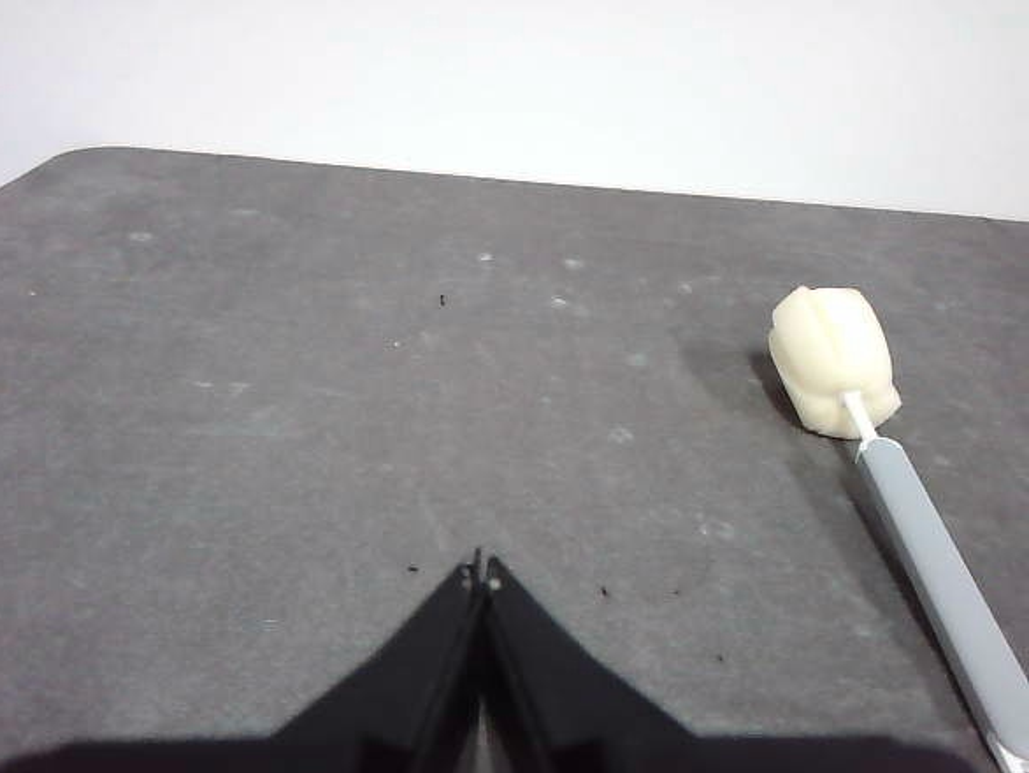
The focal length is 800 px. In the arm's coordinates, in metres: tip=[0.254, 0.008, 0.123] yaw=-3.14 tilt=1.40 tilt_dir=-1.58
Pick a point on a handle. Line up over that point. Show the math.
Handle: pixel (991, 677)
Going straight down, the gripper lands: below the image
Gap right in the image ≈ 0.179 m
Gap up in the image ≈ 0.086 m
Image right, in the arm's axes = (cos(yaw), sin(yaw)) = (cos(-3.14), sin(-3.14)) = (-1.000, -0.002)
Image up, in the arm's axes = (-sin(yaw), cos(yaw)) = (0.002, -1.000)
Move = gap right × image right + gap up × image up = 0.179 × (-1.000, -0.002) + 0.086 × (0.002, -1.000) = (-0.179, -0.086) m
New position = tip + move = (0.254, 0.008) + (-0.179, -0.086) = (0.075, -0.078) m
Length of the move = √((-0.179)² + (-0.086)²) = 0.199 m
Lined up already (within 0.02 m)? 0.199 ≥ 0.02, so no
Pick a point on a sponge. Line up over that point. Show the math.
Sponge: pixel (827, 346)
Going straight down, the gripper lands: below the image
Gap right in the image ≈ 0.178 m
Gap up in the image ≈ 0.261 m
Image right, in the arm's axes = (cos(yaw), sin(yaw)) = (cos(-3.14), sin(-3.14)) = (-1.000, -0.002)
Image up, in the arm's axes = (-sin(yaw), cos(yaw)) = (0.002, -1.000)
Move = gap right × image right + gap up × image up = 0.178 × (-1.000, -0.002) + 0.261 × (0.002, -1.000) = (-0.177, -0.261) m
New position = tip + move = (0.254, 0.008) + (-0.177, -0.261) = (0.077, -0.253) m
Length of the move = √((-0.177)² + (-0.261)²) = 0.315 m
Lined up already (within 0.02 m)? 0.315 ≥ 0.02, so no
